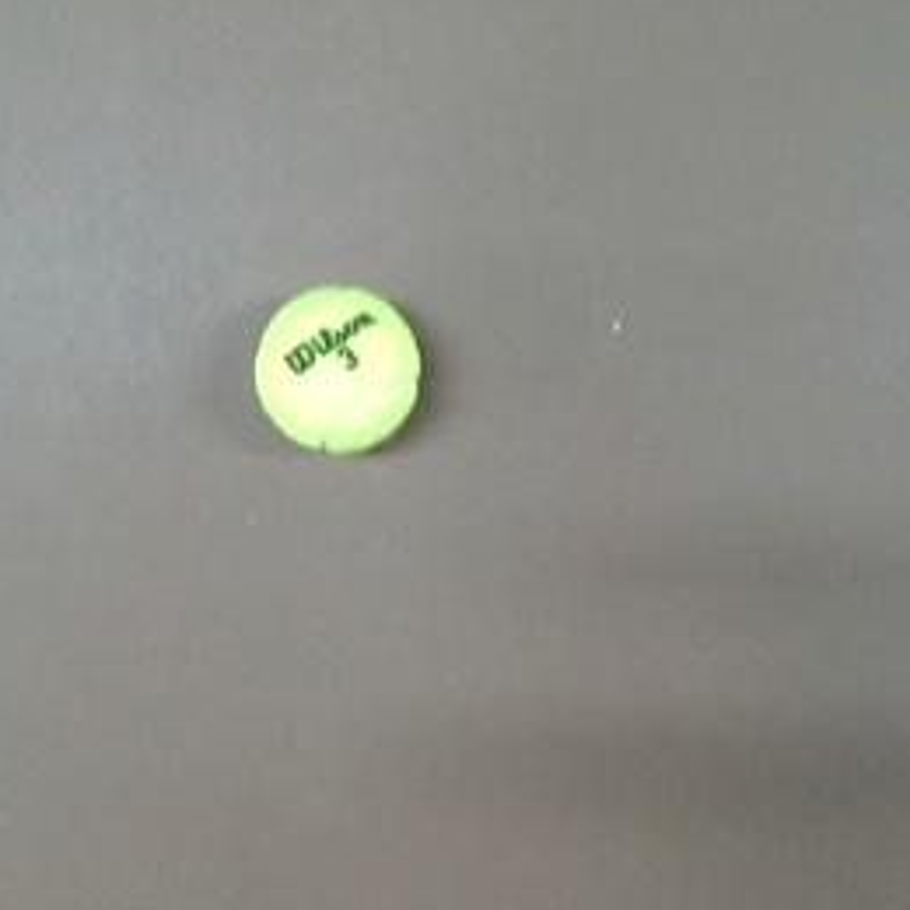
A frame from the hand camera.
Question: Judging by the image, how wide do you think the ball at [341, 362] is in meters? Round it.
Answer: 0.07 metres

Question: Please tell me the depth of the ball at [341, 362] as seen from the camera. Use meters. Round it.
Answer: 0.54 metres

